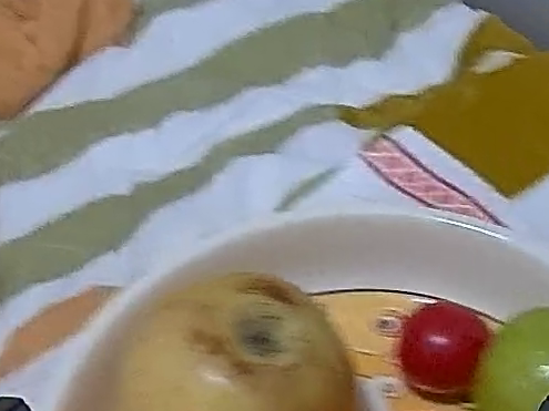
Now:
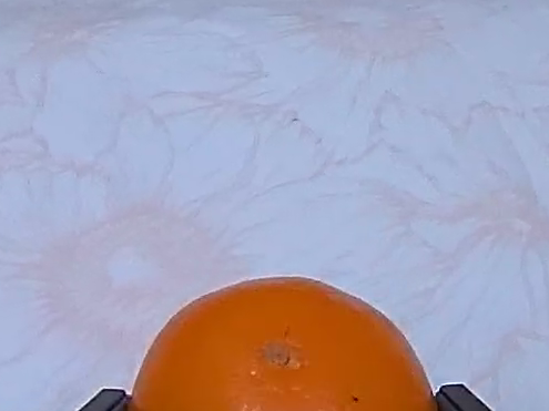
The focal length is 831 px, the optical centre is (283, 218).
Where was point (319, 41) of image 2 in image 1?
out of view
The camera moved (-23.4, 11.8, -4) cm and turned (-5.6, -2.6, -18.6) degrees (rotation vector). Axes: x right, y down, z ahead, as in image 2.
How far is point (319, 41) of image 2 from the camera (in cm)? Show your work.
Match in image 1: out of view, so can't triangulate
Depth ~ 26.6 cm
